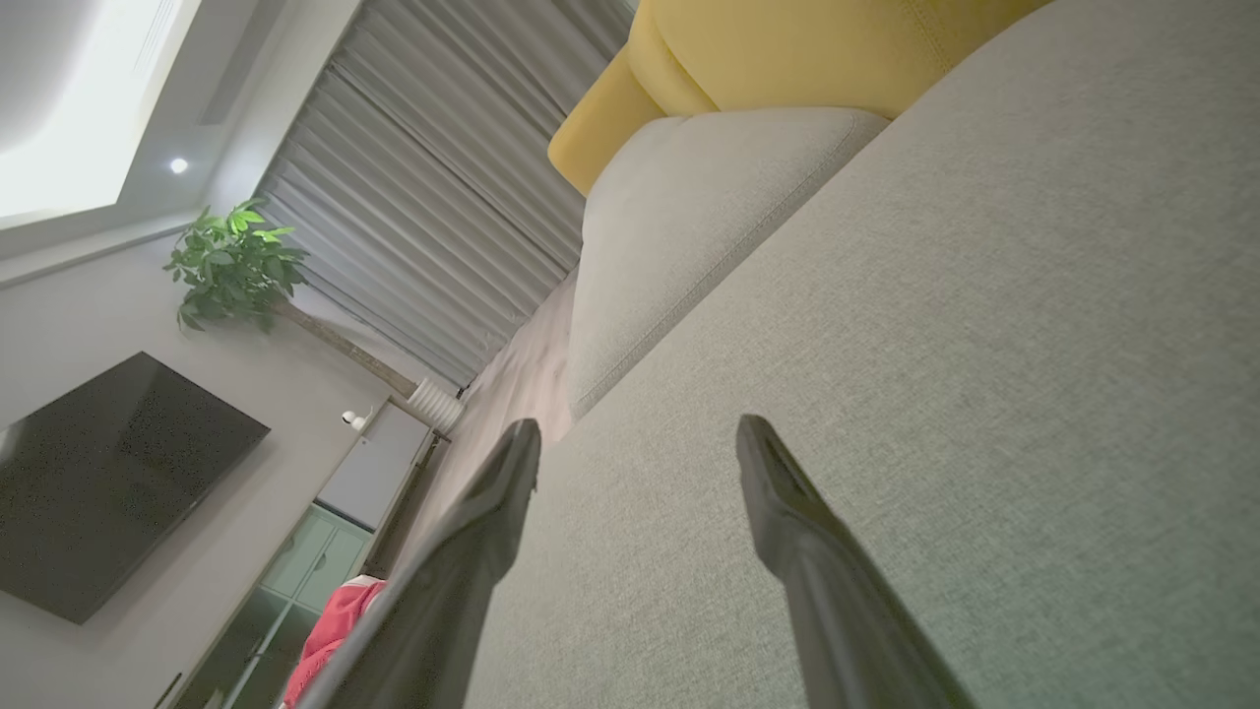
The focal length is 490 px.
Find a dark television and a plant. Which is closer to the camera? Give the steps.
Dark television: pixel (108, 483), depth ≈ 191.2 cm
Plant: pixel (230, 272), depth ≈ 284.1 cm
Compare the depths: 191.2 < 284.1
Closer: dark television
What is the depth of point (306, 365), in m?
3.232
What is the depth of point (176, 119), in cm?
270.9
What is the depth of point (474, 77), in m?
3.240
